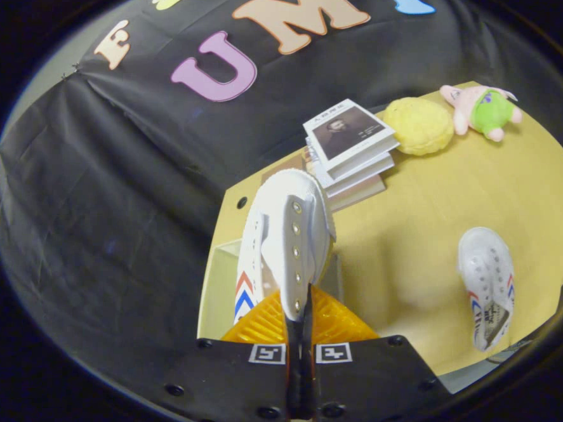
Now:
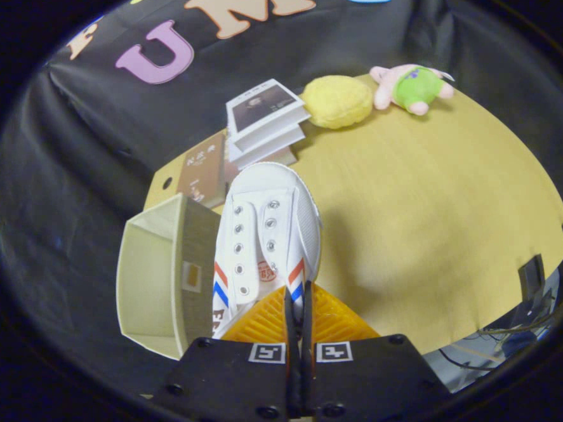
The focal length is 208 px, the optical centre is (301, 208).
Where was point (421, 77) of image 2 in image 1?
[494, 101]
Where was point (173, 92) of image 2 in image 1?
[242, 111]
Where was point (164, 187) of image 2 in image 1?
[238, 206]
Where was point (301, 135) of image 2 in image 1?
[391, 163]
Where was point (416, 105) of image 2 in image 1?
[494, 131]
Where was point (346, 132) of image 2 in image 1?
[430, 159]
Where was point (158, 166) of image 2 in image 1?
[229, 184]
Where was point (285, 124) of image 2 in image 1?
[376, 152]
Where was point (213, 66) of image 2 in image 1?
[281, 84]
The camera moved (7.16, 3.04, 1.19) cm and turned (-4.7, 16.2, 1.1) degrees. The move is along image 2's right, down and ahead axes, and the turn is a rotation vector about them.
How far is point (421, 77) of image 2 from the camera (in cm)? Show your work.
Same point in image 1: (494, 101)
Lens distortion: too large to triangulate
Estimated depth ≈ 30.8 cm
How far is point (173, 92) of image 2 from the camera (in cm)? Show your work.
Same point in image 1: (242, 111)
Lens distortion: too large to triangulate
Estimated depth ≈ 57.9 cm
